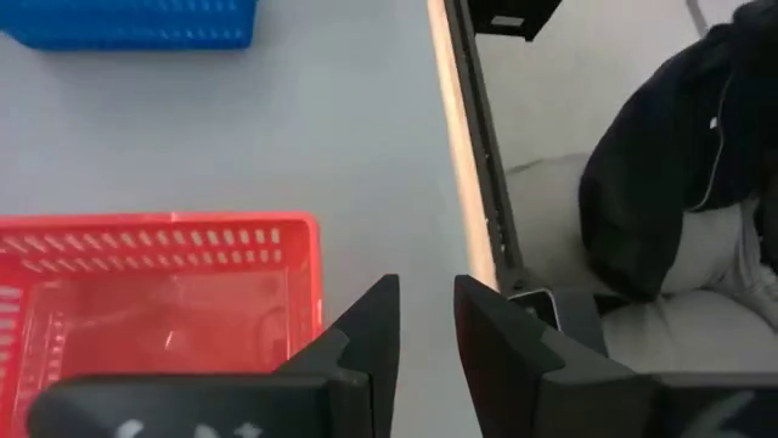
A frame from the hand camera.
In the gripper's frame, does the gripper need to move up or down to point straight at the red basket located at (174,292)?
down
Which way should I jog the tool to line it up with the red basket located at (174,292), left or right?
left
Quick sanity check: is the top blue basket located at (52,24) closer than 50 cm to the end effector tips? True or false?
true
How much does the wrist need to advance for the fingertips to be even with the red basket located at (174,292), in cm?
approx. 8.1 cm
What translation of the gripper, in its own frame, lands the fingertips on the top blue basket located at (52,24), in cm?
19.1 cm left, 8.4 cm up, 13.3 cm forward
